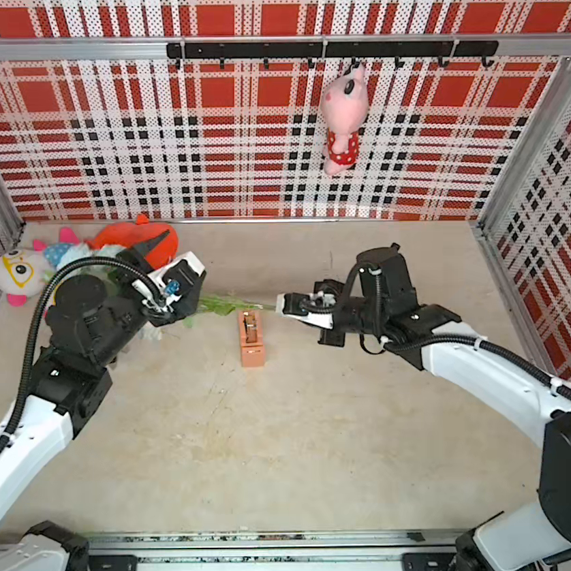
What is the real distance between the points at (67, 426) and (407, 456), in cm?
61.4
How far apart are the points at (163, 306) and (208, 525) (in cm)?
43.4
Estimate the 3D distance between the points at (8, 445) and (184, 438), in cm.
44.9
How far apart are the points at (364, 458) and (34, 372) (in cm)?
58.8
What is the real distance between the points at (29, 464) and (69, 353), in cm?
12.8
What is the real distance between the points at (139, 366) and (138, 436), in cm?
13.3
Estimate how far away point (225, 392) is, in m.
0.95
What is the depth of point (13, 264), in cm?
105.4
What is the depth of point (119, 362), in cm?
88.7
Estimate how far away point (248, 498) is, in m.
0.83
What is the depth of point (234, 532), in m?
0.82
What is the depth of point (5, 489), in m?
0.47
